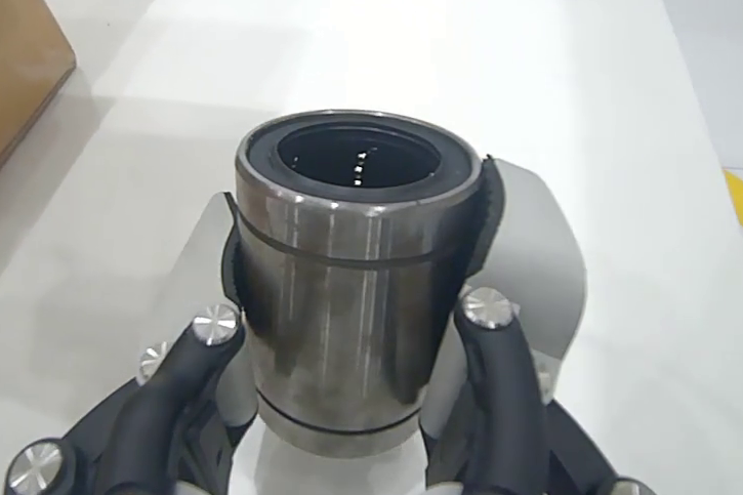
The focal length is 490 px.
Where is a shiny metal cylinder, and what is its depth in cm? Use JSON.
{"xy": [360, 217], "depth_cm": 8.3}
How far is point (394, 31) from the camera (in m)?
0.279
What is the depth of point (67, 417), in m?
0.176
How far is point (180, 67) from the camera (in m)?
0.284
